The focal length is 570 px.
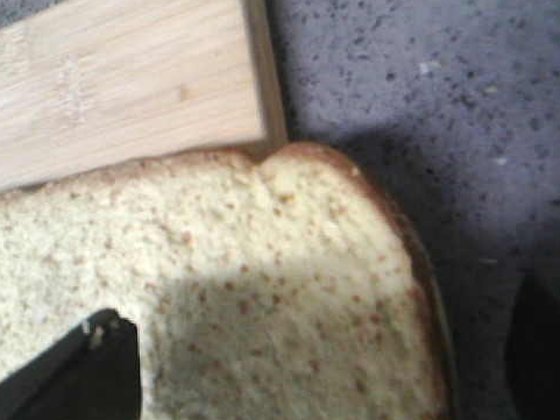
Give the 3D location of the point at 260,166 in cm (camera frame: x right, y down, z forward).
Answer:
(-0.5, -1.0, 13.1)

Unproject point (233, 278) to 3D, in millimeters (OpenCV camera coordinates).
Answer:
(-11, 16, 133)

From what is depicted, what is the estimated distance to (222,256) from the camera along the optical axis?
13.5 cm

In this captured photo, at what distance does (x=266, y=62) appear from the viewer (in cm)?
16.0

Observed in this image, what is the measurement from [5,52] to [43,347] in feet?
0.322

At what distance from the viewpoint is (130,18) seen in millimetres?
172

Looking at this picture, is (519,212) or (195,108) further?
(195,108)

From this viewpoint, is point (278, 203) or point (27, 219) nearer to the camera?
point (278, 203)

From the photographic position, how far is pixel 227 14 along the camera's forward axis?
0.157 metres

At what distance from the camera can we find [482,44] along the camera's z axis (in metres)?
0.145

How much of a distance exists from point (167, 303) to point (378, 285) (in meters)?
0.054

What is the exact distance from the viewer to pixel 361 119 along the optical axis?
157 mm

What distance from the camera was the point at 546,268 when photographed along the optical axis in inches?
5.32

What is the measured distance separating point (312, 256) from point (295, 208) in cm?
1.1

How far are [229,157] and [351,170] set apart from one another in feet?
0.100

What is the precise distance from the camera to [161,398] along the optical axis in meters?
0.141

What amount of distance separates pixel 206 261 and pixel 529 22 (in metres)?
0.099

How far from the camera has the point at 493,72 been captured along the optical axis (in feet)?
0.470

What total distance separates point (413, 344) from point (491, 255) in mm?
40

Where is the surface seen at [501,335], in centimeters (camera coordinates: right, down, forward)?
(5.4, 3.0, 13.8)

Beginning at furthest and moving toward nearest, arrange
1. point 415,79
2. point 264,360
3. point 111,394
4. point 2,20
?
1. point 2,20
2. point 415,79
3. point 264,360
4. point 111,394

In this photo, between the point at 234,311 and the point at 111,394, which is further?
the point at 234,311

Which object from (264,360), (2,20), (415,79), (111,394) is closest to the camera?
(111,394)
